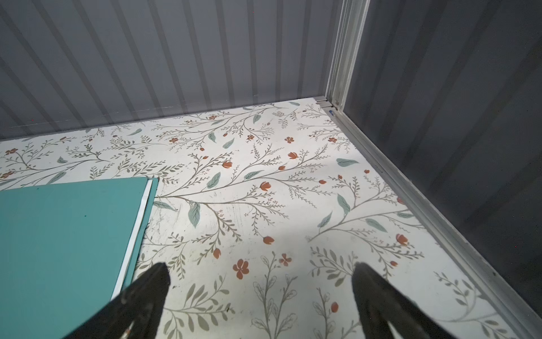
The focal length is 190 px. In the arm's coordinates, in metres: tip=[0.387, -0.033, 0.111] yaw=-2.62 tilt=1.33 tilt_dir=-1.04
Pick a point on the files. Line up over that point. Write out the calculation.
Files: pixel (133, 234)
Going straight down, the gripper lands at: (262, 326)
Offset right in the image ≈ -0.151 m
Offset up in the image ≈ 0.082 m
Image right, in the arm's axes = (cos(yaw), sin(yaw)) = (cos(-2.62), sin(-2.62)) = (-0.867, -0.498)
Image up, in the arm's axes = (-sin(yaw), cos(yaw)) = (0.498, -0.867)
Move = offset right × image right + offset up × image up = -0.151 × (-0.867, -0.498) + 0.082 × (0.498, -0.867) = (0.172, 0.004) m
Goal = tip + move = (0.387, -0.033) + (0.172, 0.004) = (0.559, -0.029) m
Length of the move = √(0.172² + 0.004²) = 0.172 m
Lined up before moving (within 0.02 m)? 0.172 ≥ 0.02, so no
